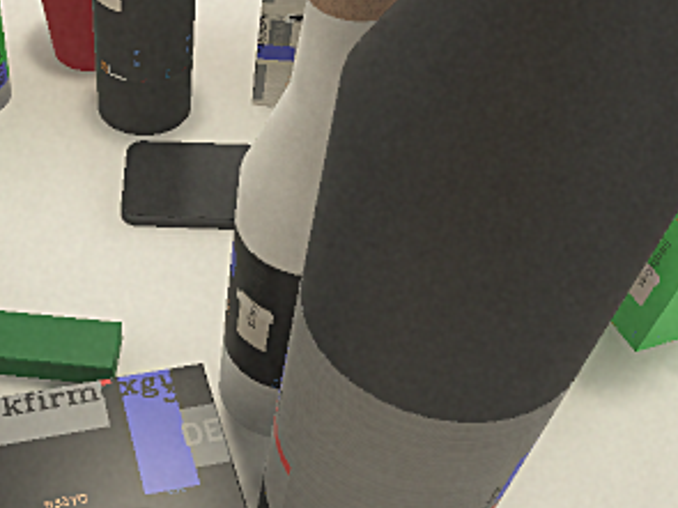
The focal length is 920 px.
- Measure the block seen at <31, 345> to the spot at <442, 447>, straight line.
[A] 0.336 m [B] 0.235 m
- B
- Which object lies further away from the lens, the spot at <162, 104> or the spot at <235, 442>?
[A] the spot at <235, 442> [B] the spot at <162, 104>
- B
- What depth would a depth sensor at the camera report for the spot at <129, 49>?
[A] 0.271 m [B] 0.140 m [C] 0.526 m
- C
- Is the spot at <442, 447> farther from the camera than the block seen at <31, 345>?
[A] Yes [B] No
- B
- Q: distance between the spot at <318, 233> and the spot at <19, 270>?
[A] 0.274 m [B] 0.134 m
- A
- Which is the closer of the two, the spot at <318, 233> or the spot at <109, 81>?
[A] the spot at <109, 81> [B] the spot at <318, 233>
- B
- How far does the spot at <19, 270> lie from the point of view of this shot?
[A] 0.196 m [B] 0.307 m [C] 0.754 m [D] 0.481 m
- D
